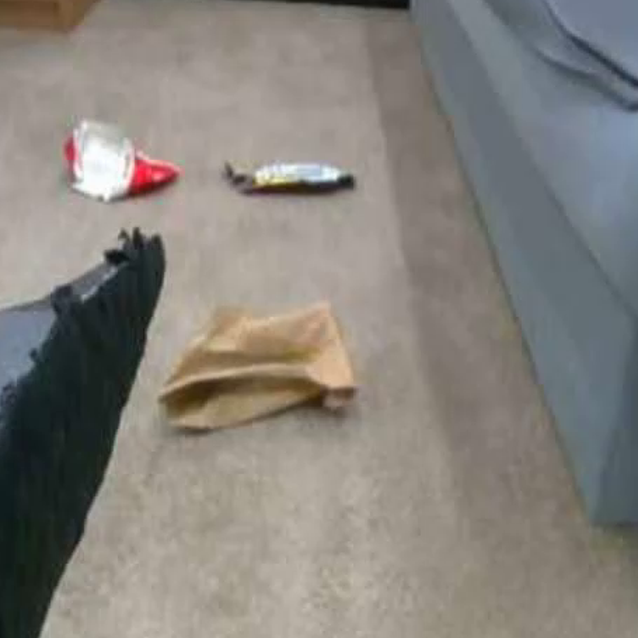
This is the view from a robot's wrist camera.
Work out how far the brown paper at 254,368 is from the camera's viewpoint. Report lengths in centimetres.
67.0 centimetres
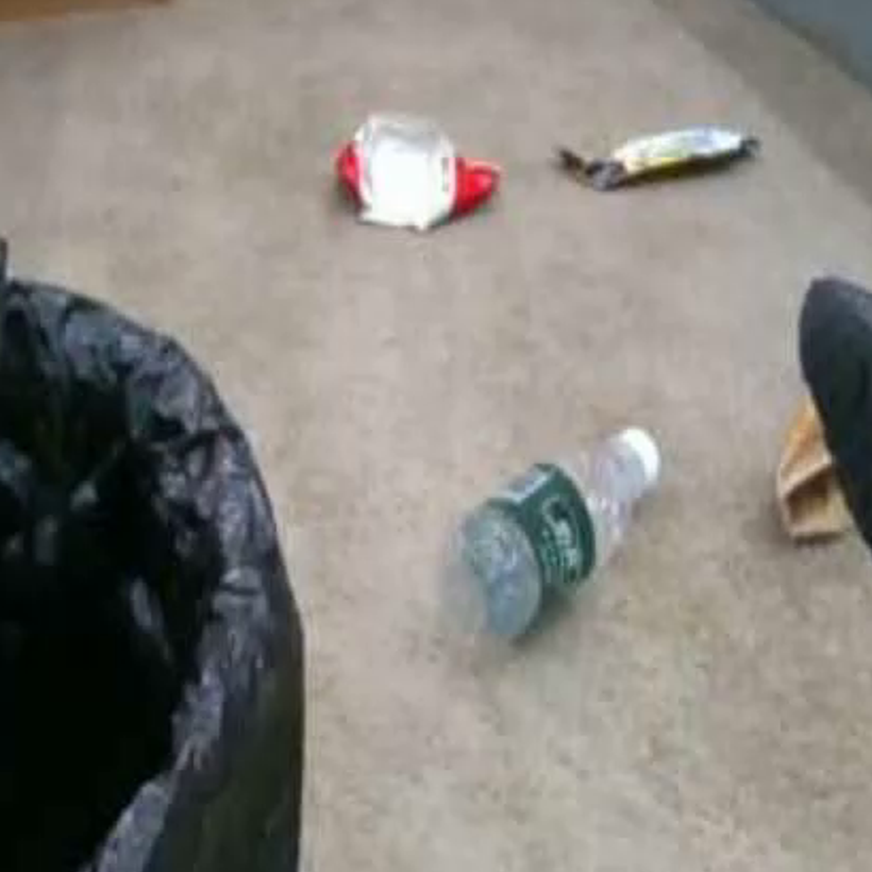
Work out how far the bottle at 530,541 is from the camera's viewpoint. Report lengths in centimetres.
58.4 centimetres
